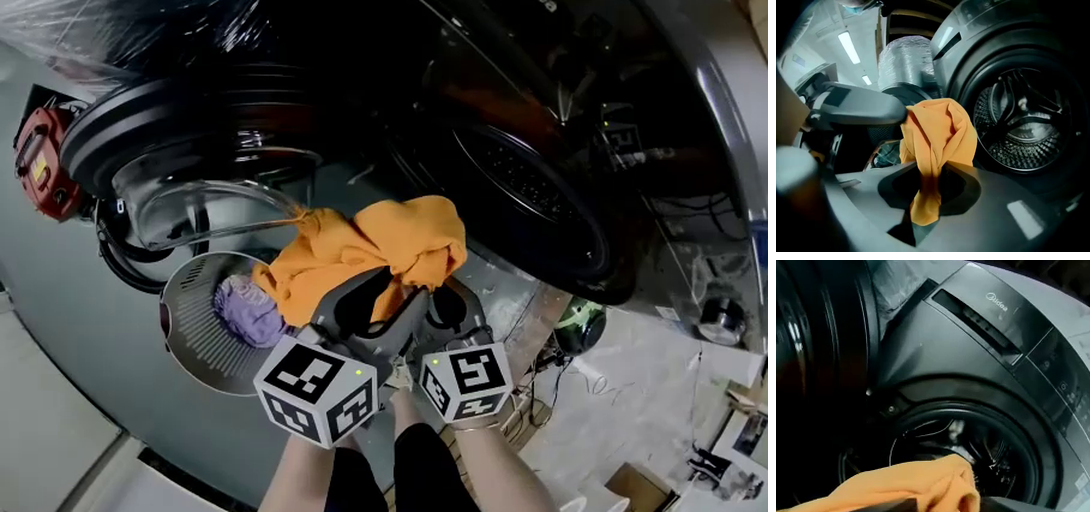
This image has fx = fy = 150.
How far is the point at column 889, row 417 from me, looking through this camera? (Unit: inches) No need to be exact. 11 in.
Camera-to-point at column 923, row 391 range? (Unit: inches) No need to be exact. 11 in.
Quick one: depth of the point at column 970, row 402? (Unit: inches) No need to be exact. 10 in.
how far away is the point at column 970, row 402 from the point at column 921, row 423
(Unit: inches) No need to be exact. 4 in.
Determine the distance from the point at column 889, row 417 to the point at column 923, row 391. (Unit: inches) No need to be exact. 3 in.
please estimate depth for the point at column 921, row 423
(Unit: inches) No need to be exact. 11 in.
